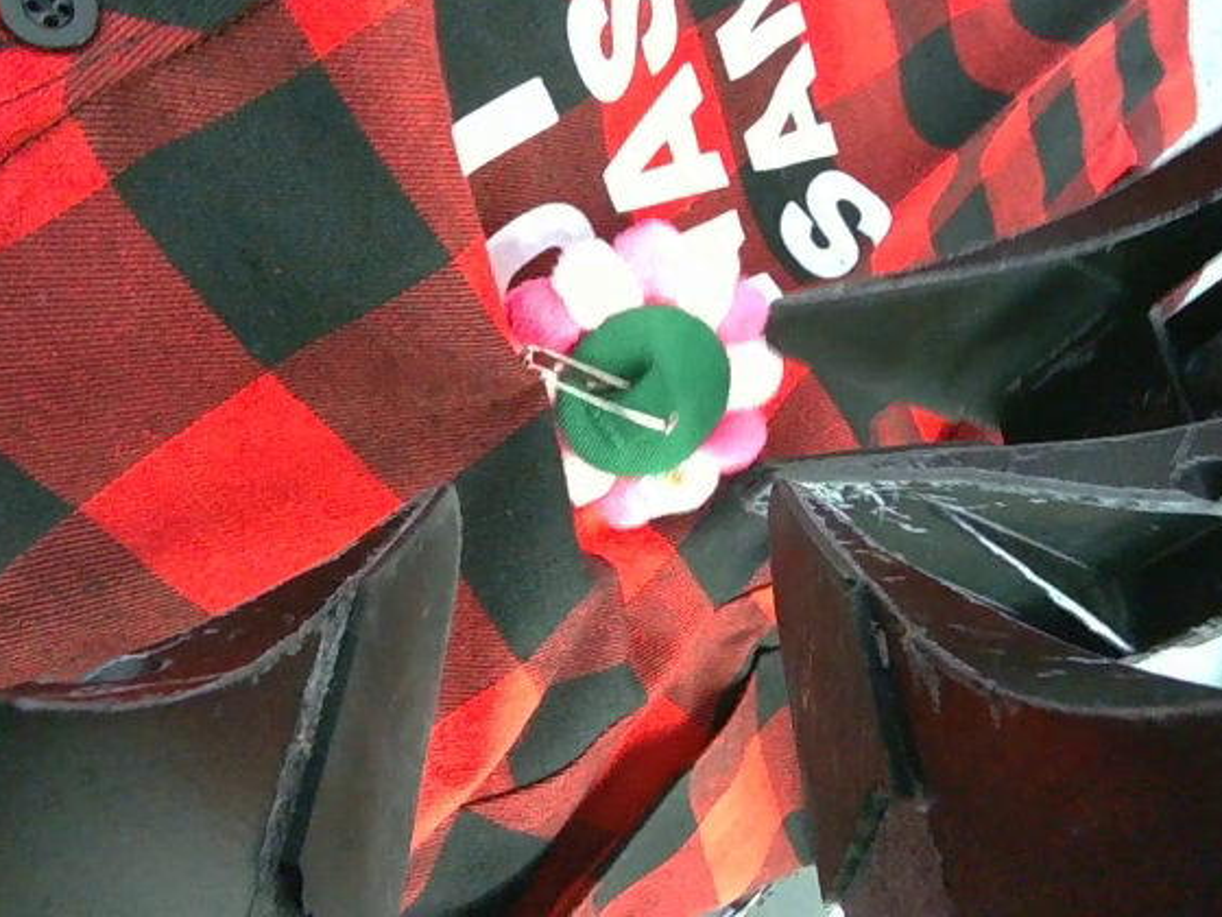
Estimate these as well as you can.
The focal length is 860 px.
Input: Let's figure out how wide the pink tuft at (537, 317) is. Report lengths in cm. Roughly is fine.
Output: Roughly 1 cm.
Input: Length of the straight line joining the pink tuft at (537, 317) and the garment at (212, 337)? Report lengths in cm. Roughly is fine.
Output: Roughly 6 cm.
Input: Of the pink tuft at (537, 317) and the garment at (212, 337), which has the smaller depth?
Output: The garment.
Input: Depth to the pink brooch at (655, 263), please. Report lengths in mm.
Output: Roughly 184 mm.
